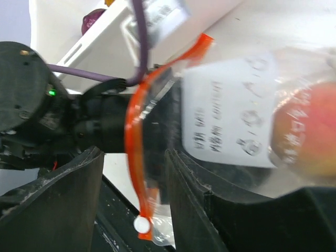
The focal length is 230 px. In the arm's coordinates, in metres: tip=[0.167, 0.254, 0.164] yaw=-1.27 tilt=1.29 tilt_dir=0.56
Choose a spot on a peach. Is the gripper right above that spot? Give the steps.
Peach: pixel (320, 131)
Where the gripper would land: (148, 156)
Offset right in the image ≈ 0.097 m
Offset up in the image ≈ 0.017 m
Image right, in the arm's axes = (cos(yaw), sin(yaw)) = (cos(-1.27), sin(-1.27)) = (0.296, -0.955)
Image up, in the arm's axes = (-sin(yaw), cos(yaw)) = (0.955, 0.296)
Move = offset right × image right + offset up × image up = 0.097 × (0.296, -0.955) + 0.017 × (0.955, 0.296) = (0.045, -0.088) m
Goal = tip + move = (0.167, 0.254) + (0.045, -0.088) = (0.212, 0.166) m
Length of the move = √(0.045² + (-0.088)²) = 0.099 m
Lined up (within 0.02 m)? 0.099 ≥ 0.02, so no
